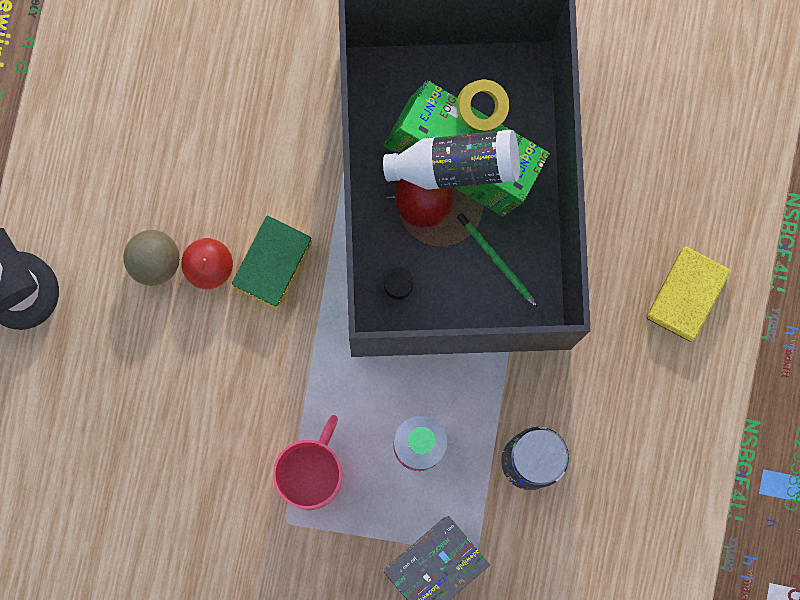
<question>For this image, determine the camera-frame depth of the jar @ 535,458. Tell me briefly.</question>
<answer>The jar @ 535,458 sits 2.21 m from the camera.</answer>
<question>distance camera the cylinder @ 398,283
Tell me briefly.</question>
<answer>The cylinder @ 398,283 is at a depth of 2.35 m.</answer>
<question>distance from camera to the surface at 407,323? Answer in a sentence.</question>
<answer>In this image, the depth of the surface at 407,323 is roughly 2.37 m.</answer>
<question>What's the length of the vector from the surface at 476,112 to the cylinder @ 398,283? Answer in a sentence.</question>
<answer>The cylinder @ 398,283 lies at a distance from the surface at 476,112 of about 0.23 m.</answer>
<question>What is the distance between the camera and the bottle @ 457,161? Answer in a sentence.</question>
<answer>From where the picture was taken, the bottle @ 457,161 is about 2.18 m away.</answer>
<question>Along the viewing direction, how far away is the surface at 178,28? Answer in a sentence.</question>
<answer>The camera's distance to the surface at 178,28 comes out to 2.42 m.</answer>
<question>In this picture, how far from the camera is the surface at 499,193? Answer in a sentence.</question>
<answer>From the lens, the surface at 499,193 is about 2.27 m away.</answer>
